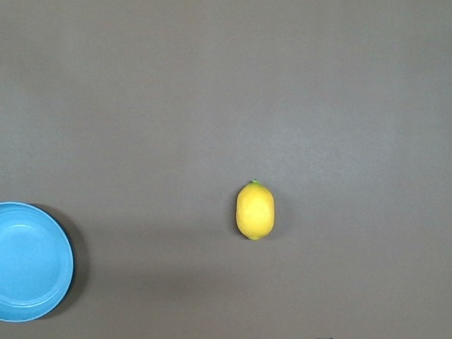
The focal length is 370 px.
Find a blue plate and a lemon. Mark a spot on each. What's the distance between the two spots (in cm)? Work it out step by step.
Blue plate: at (11, 251), depth ≈ 61.9 cm
Lemon: at (254, 199), depth ≈ 55.6 cm
Gap across the image ≈ 41.3 cm
Depth gap = 61.9 − 55.6 = 6.3 cm
Straight-line distance = √(gap across the image² + depth gap²) = √(41.3² + 6.3²) = 41.8 cm
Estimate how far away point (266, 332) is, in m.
0.632
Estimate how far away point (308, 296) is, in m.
0.625
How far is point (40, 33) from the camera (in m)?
0.600
